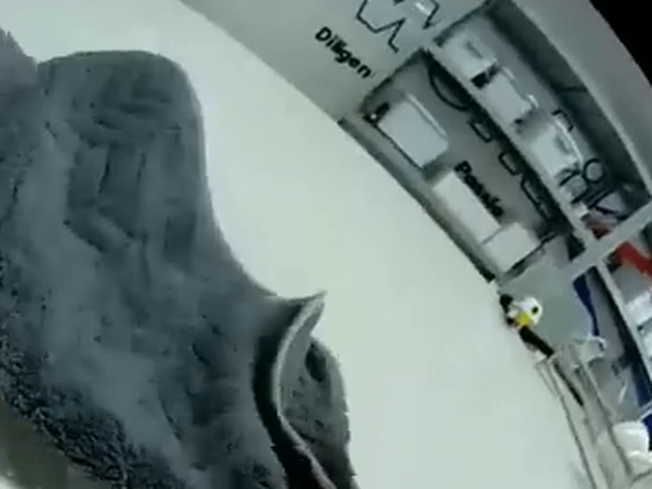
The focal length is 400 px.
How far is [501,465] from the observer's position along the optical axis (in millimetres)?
317

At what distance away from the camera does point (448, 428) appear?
0.959 feet

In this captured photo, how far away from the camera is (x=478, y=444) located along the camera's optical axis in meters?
0.310

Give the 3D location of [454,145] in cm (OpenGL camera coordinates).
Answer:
(83.6, 69.5, -250.7)

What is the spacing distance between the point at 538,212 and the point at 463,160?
2.138ft

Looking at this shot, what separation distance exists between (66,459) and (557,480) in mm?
591

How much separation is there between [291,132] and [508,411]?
0.502m

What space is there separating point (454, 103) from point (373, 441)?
2.574m

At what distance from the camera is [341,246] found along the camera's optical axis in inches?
15.59

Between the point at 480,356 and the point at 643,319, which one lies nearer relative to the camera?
the point at 480,356

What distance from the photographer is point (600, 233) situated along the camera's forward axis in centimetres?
244.4

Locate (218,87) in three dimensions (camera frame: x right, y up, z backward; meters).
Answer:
(-0.145, 0.226, -0.510)

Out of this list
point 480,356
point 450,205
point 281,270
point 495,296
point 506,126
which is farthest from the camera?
point 450,205

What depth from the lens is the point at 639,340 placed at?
80.87 inches

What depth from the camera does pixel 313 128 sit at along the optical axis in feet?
2.409

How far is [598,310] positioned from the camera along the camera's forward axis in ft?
8.738

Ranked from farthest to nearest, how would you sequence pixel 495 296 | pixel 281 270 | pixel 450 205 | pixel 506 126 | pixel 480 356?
pixel 450 205 > pixel 506 126 > pixel 495 296 > pixel 480 356 > pixel 281 270

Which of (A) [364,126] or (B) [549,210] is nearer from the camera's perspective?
(A) [364,126]

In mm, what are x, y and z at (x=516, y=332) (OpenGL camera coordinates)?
(475, -199, -890)

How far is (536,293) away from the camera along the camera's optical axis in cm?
186.9

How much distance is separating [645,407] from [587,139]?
2.064m

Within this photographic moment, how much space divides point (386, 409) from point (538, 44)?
93.49 inches

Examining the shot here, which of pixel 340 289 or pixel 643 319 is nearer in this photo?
pixel 340 289
